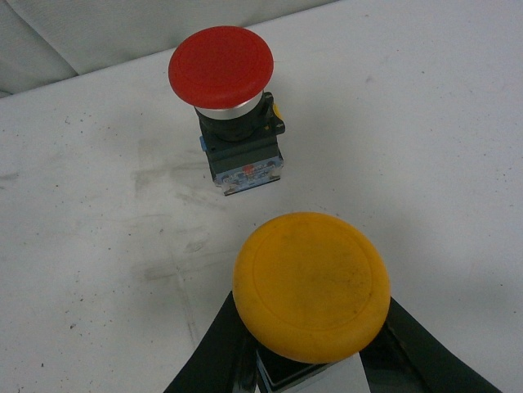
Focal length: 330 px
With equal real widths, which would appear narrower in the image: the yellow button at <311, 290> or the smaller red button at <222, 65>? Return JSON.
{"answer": "the smaller red button"}
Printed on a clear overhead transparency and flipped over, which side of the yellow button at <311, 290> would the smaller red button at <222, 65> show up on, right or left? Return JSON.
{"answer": "right"}
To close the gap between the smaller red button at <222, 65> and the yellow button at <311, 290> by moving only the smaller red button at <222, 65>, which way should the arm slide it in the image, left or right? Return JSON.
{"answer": "right"}
